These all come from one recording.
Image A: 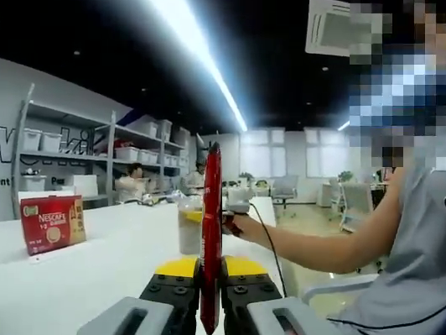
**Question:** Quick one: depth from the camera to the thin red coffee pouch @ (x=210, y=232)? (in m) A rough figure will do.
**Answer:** ~0.1 m

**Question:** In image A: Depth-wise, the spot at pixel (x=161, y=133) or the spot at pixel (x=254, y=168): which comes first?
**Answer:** the spot at pixel (x=161, y=133)

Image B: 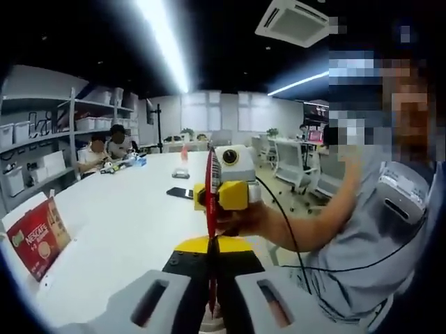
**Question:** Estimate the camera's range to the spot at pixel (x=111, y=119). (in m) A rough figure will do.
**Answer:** ~2.6 m

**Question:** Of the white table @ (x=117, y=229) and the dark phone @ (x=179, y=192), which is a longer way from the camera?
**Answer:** the dark phone

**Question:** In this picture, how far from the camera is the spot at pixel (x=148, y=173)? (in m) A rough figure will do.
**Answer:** ~1.0 m

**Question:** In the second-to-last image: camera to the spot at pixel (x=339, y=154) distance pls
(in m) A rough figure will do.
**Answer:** ~4.5 m

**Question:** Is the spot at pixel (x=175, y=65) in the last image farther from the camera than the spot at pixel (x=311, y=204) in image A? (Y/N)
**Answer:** N

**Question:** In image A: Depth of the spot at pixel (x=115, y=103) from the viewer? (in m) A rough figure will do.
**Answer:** ~3.0 m

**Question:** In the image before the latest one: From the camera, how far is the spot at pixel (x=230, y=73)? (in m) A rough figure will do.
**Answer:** ~2.7 m

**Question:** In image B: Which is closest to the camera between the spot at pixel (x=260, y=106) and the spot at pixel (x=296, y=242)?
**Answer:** the spot at pixel (x=296, y=242)

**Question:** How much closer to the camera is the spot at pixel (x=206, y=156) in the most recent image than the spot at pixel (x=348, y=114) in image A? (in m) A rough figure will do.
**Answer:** 2.1 m

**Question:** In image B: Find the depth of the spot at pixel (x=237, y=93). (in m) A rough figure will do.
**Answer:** ~4.9 m

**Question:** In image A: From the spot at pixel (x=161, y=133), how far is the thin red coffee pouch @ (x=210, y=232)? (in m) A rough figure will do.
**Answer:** ~4.0 m

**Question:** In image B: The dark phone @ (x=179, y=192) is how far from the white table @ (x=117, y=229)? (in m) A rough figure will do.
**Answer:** ~0.4 m

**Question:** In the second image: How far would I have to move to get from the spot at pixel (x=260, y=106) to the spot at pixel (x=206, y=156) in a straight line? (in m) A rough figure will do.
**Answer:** ~4.5 m

